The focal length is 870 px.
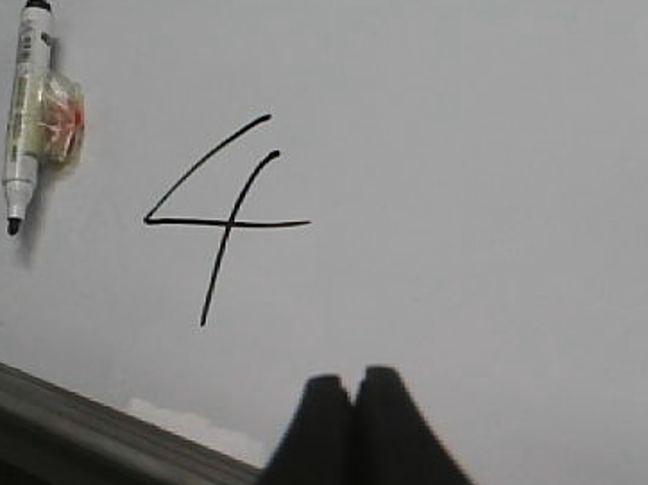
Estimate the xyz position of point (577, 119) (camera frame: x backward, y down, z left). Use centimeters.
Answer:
(-33.4, -4.8, -9.8)

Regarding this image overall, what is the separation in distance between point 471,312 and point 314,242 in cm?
7.6

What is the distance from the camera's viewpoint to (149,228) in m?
0.407

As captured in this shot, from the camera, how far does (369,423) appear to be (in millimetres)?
99

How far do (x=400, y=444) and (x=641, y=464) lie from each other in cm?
21.9

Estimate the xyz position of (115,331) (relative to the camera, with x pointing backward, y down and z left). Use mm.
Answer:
(-396, 39, 92)

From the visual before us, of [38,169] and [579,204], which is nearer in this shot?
[579,204]

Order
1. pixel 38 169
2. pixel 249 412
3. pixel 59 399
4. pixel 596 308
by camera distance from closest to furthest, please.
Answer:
1. pixel 596 308
2. pixel 249 412
3. pixel 59 399
4. pixel 38 169

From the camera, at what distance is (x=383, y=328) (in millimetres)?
339

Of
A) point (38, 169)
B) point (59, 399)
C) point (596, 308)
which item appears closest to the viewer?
point (596, 308)

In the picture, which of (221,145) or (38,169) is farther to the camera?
(38,169)

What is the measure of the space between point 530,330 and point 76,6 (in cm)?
32.2

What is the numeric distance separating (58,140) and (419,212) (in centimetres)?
20.1

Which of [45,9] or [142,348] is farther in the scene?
[45,9]

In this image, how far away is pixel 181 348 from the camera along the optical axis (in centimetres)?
37.7

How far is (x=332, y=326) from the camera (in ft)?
1.146

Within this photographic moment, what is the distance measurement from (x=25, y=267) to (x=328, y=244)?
6.39 inches

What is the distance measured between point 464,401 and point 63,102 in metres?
0.261

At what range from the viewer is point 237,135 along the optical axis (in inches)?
15.90

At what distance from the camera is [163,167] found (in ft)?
1.366

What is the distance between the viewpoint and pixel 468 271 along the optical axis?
1.089 ft

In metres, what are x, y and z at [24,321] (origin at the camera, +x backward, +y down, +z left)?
(-0.421, 0.037, 0.141)

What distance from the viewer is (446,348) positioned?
1.070 ft
